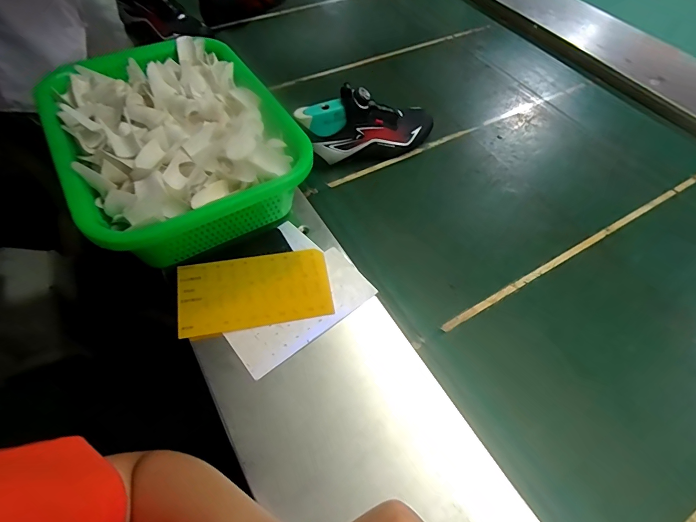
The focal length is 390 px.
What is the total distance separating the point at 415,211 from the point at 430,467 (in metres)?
0.40

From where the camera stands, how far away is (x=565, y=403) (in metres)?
0.51

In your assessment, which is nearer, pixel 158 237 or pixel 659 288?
pixel 158 237

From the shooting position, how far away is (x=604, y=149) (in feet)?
2.49

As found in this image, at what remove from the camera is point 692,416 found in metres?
0.48

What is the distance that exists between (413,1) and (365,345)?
3.862 ft

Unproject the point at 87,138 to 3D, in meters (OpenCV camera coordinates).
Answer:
(-0.348, -0.164, 0.519)

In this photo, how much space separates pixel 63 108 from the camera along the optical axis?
1.722 ft

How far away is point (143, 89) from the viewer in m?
0.55

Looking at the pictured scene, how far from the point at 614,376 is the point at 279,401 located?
441mm

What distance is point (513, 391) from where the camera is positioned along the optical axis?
0.51m

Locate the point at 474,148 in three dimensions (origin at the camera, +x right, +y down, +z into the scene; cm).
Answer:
(24.3, -21.8, 74.8)

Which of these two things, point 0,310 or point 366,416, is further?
point 0,310

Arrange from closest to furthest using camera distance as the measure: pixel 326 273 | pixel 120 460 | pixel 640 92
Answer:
pixel 120 460 → pixel 326 273 → pixel 640 92

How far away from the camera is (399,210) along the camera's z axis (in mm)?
668

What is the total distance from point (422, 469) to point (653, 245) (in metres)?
0.52

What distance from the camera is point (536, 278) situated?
0.58 meters

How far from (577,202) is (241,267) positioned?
57.8cm

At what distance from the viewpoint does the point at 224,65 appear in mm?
636

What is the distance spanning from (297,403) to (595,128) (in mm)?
790

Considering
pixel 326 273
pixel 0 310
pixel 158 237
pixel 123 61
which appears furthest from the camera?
pixel 0 310

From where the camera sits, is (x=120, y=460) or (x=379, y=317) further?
(x=379, y=317)

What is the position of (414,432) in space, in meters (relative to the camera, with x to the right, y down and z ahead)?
(0.074, 0.189, 0.430)
